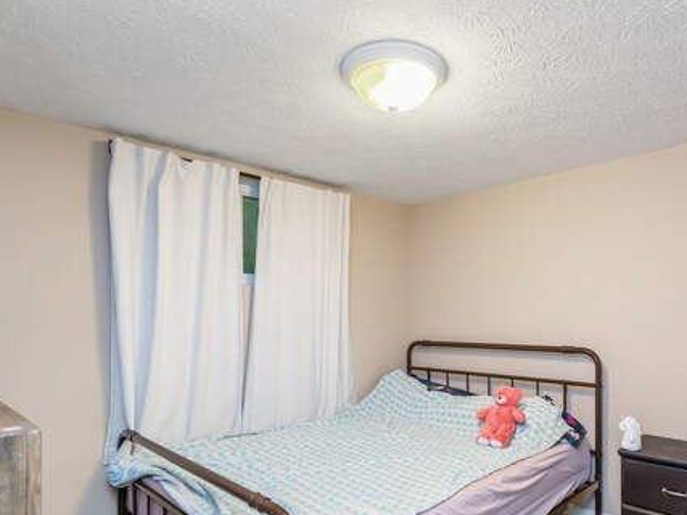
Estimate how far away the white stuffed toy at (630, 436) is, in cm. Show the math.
Edges: (630, 415), (630, 451)
Real span ≈ 19.1 cm
Span in the image = 451 - 415 = 36 px
Focal length ≈ 470 px
Depth = focal length · real span / span in the image = 470 · 19.1 / 36 = 249.4 cm
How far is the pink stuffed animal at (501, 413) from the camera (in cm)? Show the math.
Edges: (502, 386), (501, 448)
Real span ≈ 36.3 cm
Span in the image = √((502 - 501)² + (448 - 386)²) = 62 px
Depth = focal length · real span / span in the image = 470 · 36.3 / 62 = 275.2 cm
